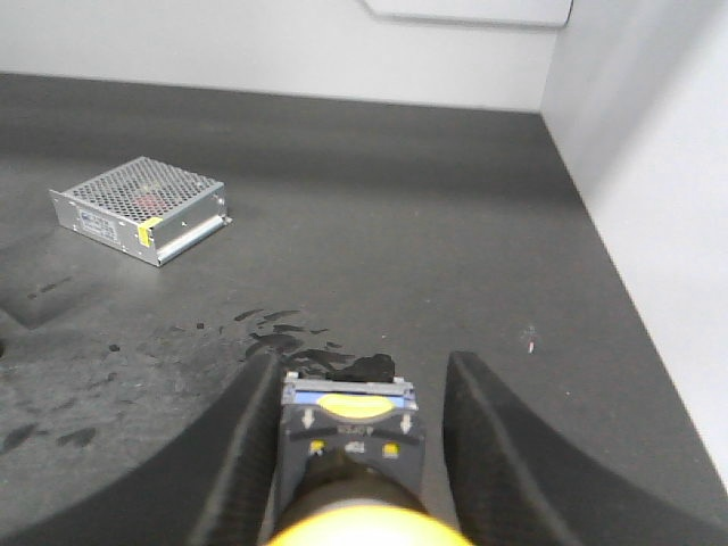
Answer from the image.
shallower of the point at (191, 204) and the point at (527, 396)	The point at (527, 396).
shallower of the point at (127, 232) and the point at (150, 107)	The point at (127, 232).
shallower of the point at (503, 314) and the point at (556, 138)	The point at (503, 314).
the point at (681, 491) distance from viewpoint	34 centimetres.
